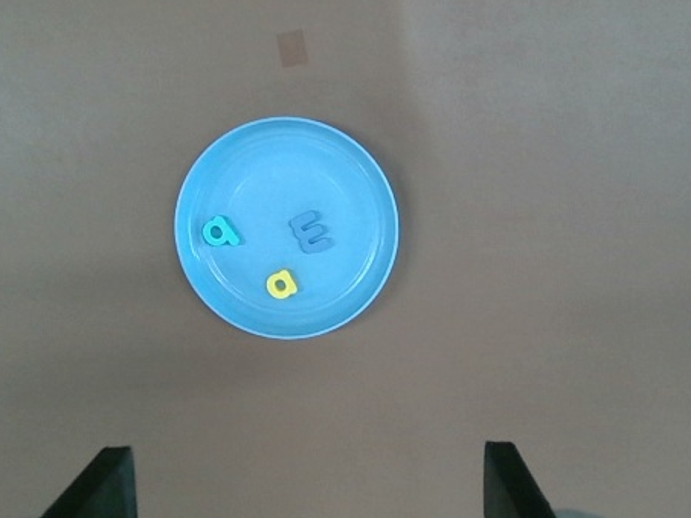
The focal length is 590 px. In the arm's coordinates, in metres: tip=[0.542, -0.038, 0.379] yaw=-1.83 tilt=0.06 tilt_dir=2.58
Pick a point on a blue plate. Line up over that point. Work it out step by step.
Blue plate: pixel (286, 211)
Where the gripper would land: (346, 238)
Offset right in the image: about -0.053 m
Offset up in the image: about 0.026 m
Image right, in the arm's axes = (cos(yaw), sin(yaw)) = (cos(-1.83), sin(-1.83)) = (-0.256, -0.967)
Image up, in the arm's axes = (-sin(yaw), cos(yaw)) = (0.967, -0.256)
Move = offset right * image right + offset up * image up = -0.053 * (-0.256, -0.967) + 0.026 * (0.967, -0.256) = (0.039, 0.045) m
Target = tip + move = (0.542, -0.038) + (0.039, 0.045) = (0.581, 0.007) m
Length of the move = sqrt(0.039^2 + 0.045^2) = 0.060 m
Lined up before moving (within 0.02 m)? 0.060 >= 0.02, so no
